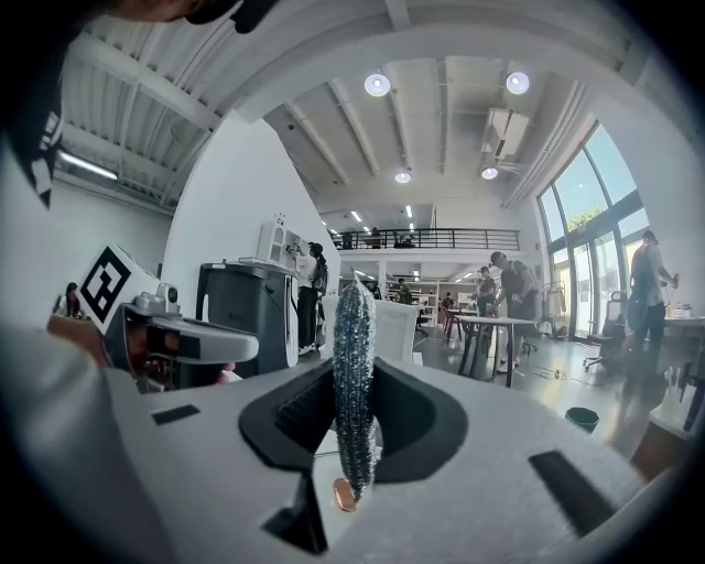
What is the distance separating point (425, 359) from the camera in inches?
95.51

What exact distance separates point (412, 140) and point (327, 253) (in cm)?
423.7

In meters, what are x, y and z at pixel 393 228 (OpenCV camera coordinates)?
(1.502, -1.921, 6.391)

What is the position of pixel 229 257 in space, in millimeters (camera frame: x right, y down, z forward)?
(-1497, -225, 1660)

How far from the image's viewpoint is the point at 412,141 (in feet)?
13.094

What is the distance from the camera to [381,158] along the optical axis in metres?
4.934

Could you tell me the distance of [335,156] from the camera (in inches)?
197.91

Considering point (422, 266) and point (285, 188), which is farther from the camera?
point (422, 266)

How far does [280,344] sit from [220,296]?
54.6 cm

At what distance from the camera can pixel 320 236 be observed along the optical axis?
386.8 centimetres

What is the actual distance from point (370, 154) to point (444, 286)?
203.13 inches

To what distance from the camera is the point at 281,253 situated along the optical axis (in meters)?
2.550

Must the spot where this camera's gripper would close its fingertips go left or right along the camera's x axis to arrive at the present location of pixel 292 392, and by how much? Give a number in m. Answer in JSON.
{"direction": "left", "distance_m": 0.020}

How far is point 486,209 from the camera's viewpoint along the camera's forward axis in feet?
15.967

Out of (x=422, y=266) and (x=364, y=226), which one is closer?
(x=422, y=266)

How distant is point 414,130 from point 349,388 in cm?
570.7

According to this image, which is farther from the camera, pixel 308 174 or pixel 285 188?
pixel 308 174

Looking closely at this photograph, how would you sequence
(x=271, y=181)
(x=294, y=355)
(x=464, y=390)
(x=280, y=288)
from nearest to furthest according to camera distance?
(x=464, y=390) < (x=280, y=288) < (x=294, y=355) < (x=271, y=181)

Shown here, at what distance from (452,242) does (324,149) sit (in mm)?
5424

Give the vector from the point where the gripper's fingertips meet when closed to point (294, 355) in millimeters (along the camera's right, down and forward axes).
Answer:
(-545, 653, 1231)

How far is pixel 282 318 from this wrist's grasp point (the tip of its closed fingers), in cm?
123.4

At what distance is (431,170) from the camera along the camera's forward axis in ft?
16.310

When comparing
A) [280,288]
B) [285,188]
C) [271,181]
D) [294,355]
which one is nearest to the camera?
[280,288]

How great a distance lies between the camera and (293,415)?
0.056 meters

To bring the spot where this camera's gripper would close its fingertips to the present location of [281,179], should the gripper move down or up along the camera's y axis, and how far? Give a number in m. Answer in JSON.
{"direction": "up", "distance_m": 1.725}

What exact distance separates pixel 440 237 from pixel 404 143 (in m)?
3.353

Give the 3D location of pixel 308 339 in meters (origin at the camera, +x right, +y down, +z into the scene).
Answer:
(-0.665, 0.892, 2.175)
